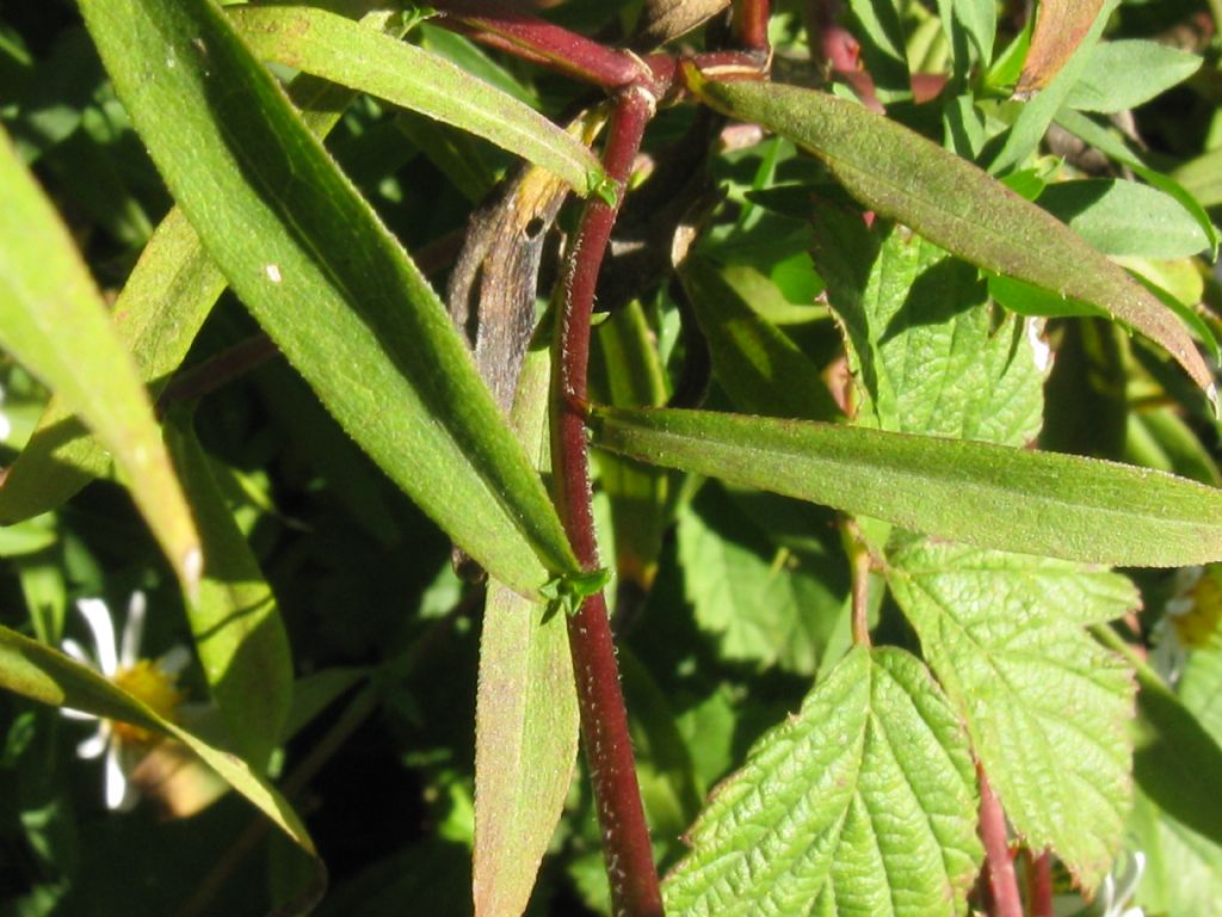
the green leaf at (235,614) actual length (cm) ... 4.0
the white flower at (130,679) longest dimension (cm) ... 2.9
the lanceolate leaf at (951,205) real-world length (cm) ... 5.5
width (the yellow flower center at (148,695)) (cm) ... 1.1
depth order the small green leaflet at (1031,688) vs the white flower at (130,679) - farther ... white flower
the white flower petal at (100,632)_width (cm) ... 0.3
